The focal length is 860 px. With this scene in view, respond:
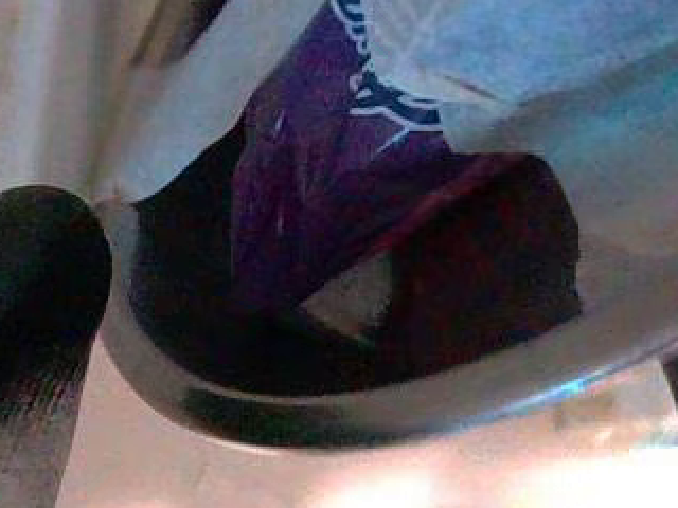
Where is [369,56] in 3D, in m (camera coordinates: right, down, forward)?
(0.004, -0.025, 0.105)

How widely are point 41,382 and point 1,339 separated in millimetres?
11

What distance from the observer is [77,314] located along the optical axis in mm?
90

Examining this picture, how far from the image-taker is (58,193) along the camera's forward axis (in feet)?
0.297

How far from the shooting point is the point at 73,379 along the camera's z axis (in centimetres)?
9.1

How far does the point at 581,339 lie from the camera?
0.071m

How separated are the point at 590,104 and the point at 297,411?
4.7cm

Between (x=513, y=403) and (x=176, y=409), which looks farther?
(x=176, y=409)

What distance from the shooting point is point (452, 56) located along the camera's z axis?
9.9cm

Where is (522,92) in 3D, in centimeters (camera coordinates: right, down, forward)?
(2.1, -1.9, 9.8)

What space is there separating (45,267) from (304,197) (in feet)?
0.137

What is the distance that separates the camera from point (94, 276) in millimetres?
94

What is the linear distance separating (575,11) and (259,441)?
0.194 ft

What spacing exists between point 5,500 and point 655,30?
0.080 metres

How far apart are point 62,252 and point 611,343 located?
0.173 ft

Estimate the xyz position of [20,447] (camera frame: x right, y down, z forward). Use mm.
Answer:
(-29, 17, 76)

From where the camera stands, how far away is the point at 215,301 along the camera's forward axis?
0.391 ft

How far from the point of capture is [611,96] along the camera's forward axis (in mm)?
93

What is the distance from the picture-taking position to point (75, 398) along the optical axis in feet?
0.305
